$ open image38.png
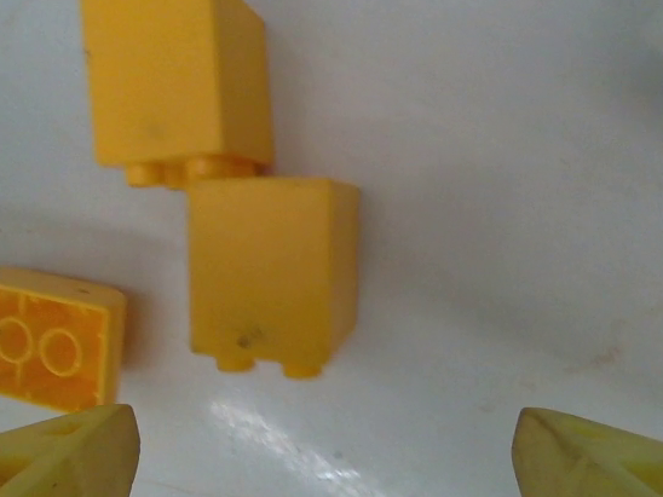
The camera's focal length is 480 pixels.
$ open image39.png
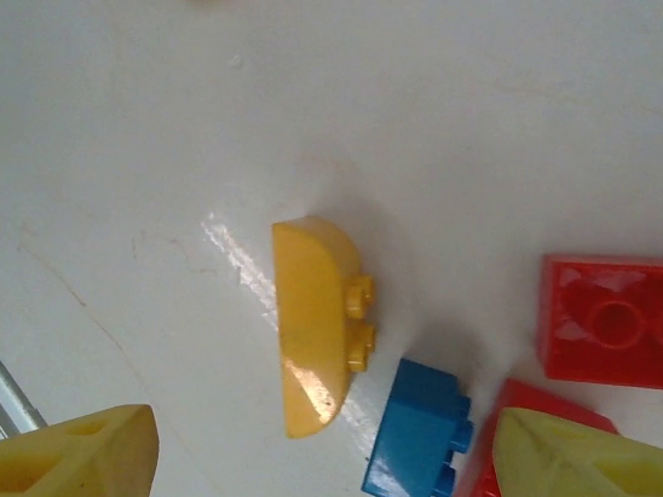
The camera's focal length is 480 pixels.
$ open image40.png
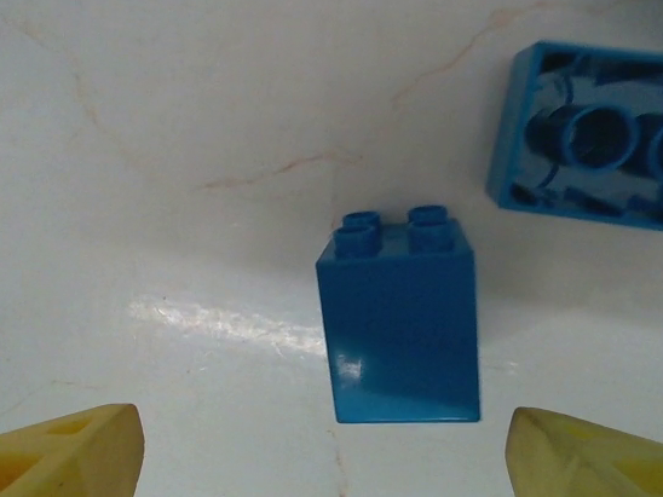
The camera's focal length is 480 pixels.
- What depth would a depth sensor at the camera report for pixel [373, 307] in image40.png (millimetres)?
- 98 mm
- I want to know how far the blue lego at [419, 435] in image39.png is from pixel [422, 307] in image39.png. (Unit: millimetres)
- 42 mm
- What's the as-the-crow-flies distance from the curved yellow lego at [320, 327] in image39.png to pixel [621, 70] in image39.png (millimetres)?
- 111 mm
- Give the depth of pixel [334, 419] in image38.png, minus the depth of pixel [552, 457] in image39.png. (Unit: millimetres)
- 57 mm
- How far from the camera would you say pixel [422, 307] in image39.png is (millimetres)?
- 156 mm
